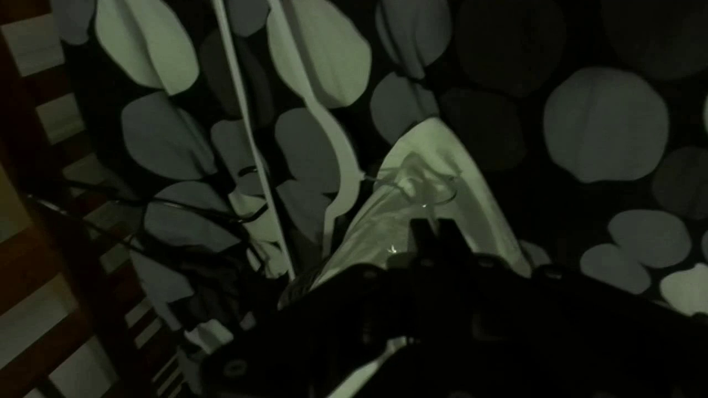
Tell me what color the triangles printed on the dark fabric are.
They're circles, not triangles, in grey and whitish tones.
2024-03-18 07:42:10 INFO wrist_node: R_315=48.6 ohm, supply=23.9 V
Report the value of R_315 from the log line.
R_315 is 48.6 ohm.
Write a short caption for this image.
Gripper over dotted fabric in dim light
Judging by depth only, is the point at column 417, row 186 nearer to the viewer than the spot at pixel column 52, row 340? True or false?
True.
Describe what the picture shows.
In a dimly lit scene, a dark gripper reaches toward a pale, pointed item lying on black fabric with large round spots, with wooden slats at the left.
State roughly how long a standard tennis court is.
A standard tennis court is about 23.77 metres (78 feet) long.
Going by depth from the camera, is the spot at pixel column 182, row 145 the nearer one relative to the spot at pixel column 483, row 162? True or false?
False.
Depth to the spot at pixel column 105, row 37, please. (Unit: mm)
Approx. 417 mm.
